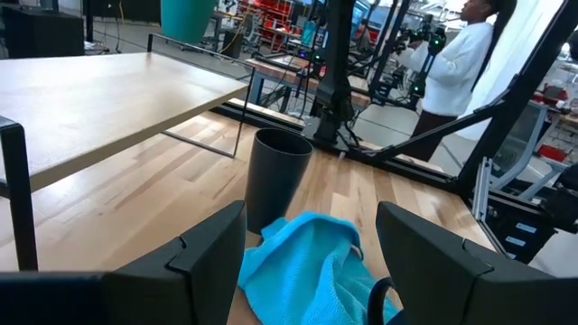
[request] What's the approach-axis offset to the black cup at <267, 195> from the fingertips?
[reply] 9.7 in
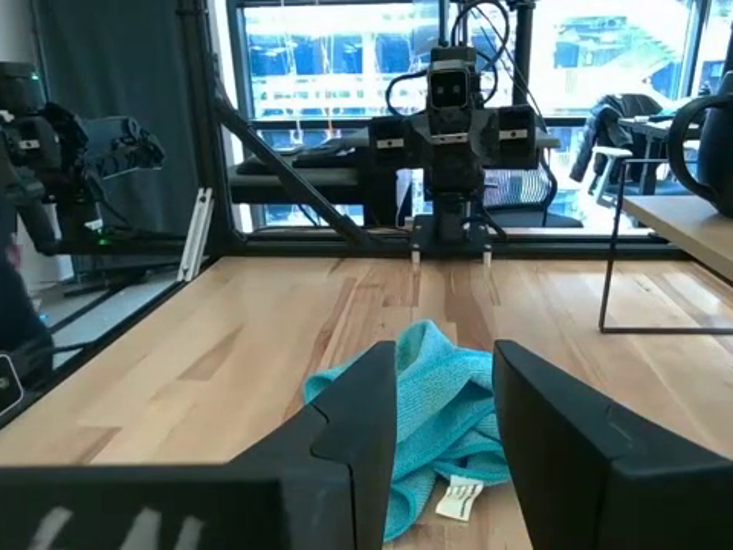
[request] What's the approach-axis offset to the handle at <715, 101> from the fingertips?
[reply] 11.1 in
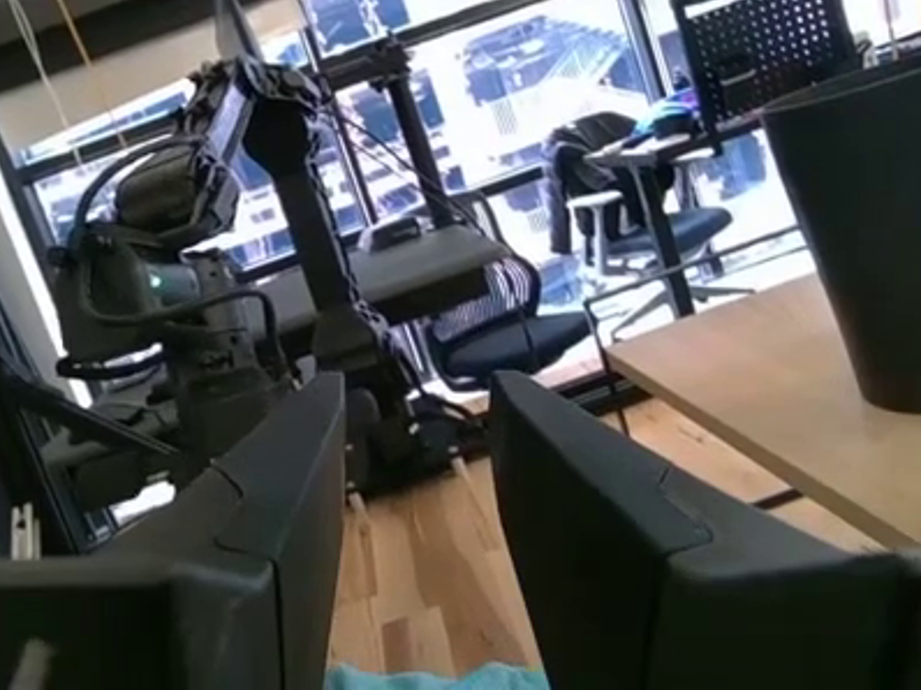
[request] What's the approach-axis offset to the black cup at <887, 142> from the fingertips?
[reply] 6.6 in
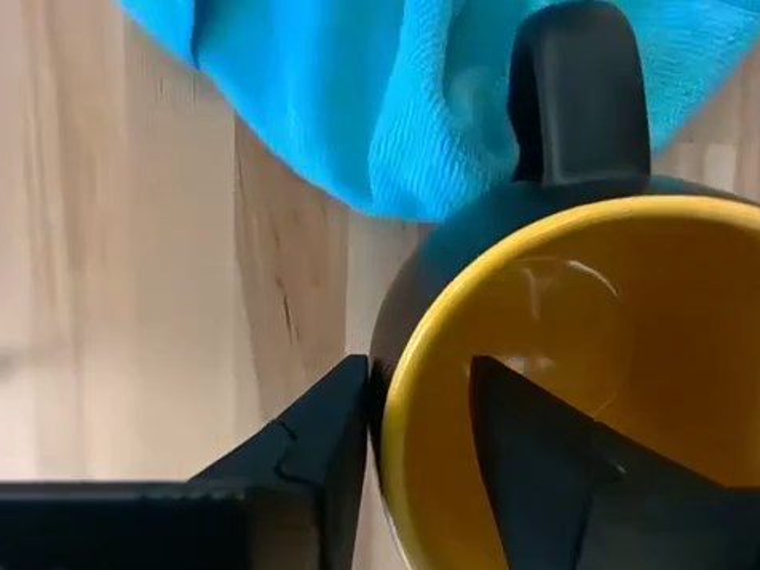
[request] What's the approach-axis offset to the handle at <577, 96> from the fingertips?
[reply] 0.2 in
